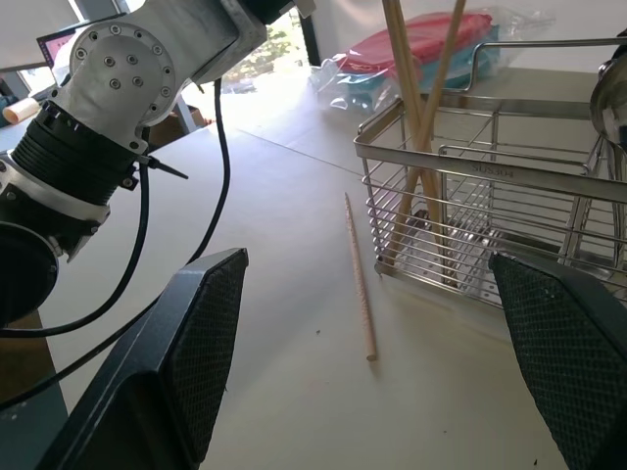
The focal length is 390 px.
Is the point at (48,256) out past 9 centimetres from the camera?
yes
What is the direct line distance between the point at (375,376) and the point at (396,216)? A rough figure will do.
13 centimetres
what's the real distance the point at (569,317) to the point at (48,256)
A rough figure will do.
24 centimetres
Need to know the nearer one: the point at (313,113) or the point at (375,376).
the point at (375,376)
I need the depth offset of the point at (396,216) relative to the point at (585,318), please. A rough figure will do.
26 centimetres
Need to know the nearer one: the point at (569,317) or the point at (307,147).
the point at (569,317)
